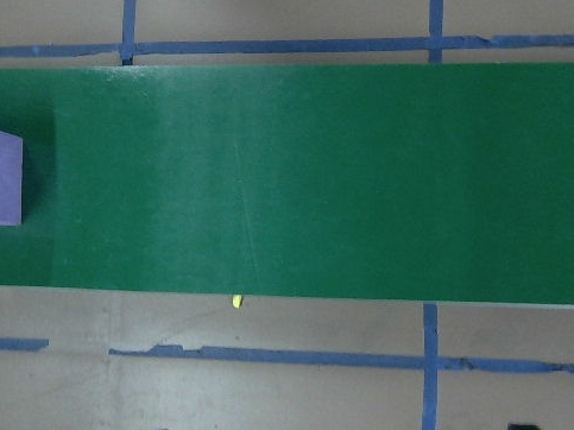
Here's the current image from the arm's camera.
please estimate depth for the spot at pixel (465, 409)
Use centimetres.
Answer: 40.1
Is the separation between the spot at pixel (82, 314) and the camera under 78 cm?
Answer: yes
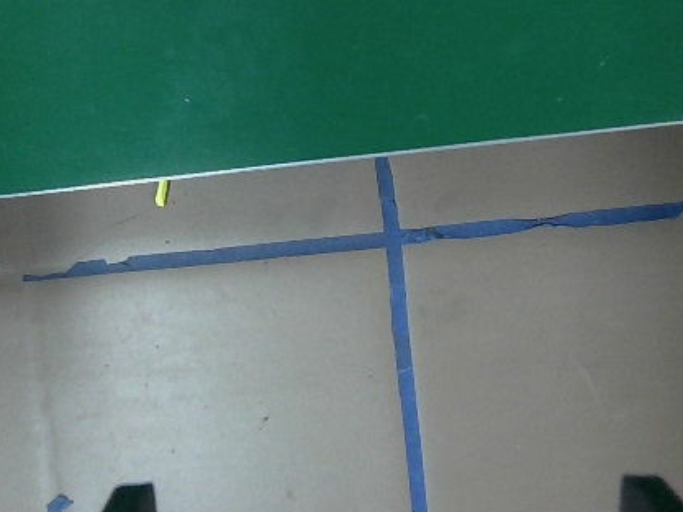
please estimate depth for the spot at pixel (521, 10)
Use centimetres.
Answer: 39.2
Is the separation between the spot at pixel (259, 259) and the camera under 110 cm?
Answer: yes
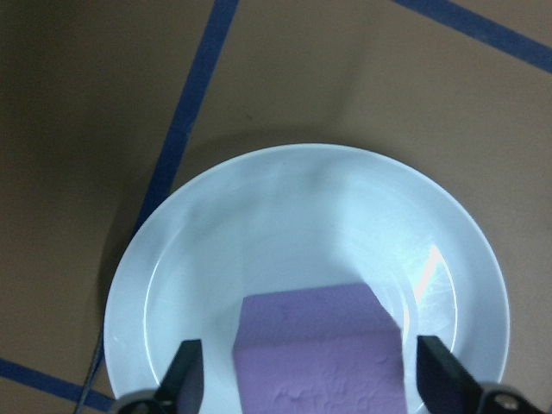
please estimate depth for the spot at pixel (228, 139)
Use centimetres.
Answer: 19.9
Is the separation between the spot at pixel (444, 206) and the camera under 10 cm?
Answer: no
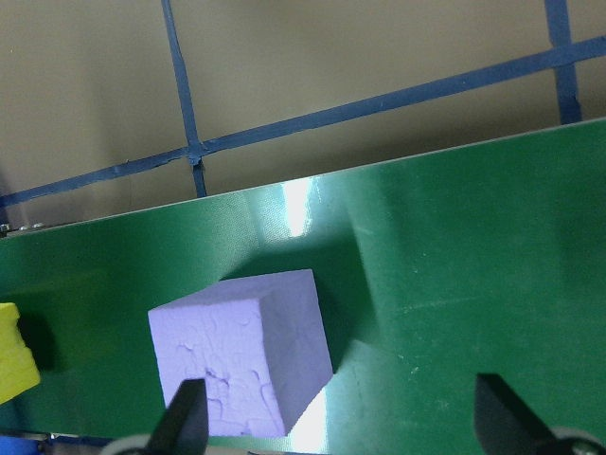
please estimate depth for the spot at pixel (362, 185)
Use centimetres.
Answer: 21.1
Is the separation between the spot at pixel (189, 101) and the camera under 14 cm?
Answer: no
